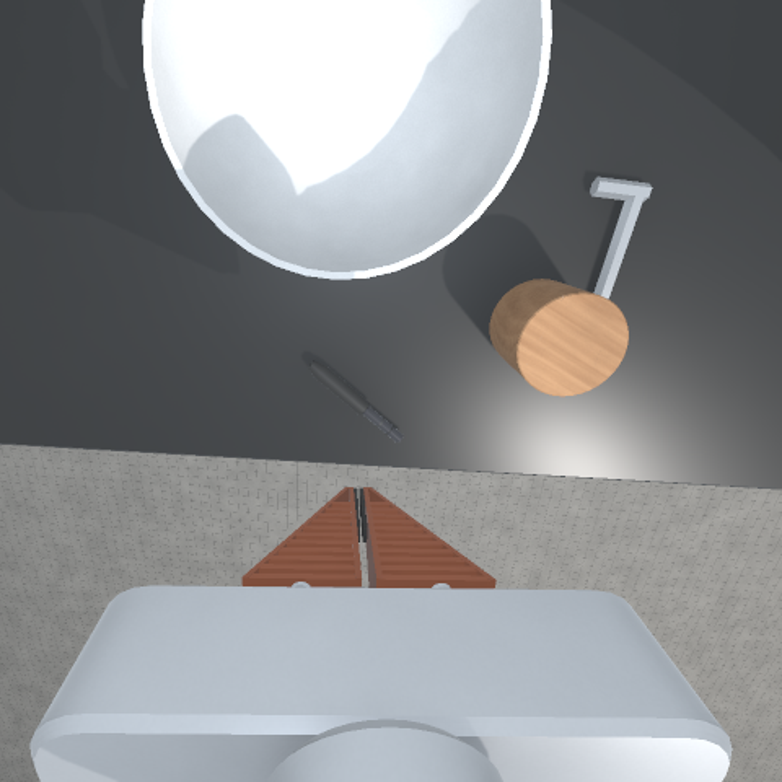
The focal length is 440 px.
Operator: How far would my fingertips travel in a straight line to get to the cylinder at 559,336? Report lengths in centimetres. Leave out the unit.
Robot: 11.5
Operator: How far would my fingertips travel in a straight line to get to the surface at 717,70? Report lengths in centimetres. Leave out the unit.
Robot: 24.4
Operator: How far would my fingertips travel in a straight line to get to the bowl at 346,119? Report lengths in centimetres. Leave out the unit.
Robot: 17.1
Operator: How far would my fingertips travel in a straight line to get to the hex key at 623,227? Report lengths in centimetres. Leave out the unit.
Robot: 18.4
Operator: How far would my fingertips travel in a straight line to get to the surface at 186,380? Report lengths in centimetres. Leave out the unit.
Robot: 14.7
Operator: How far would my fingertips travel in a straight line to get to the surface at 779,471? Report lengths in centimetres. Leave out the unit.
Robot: 27.9
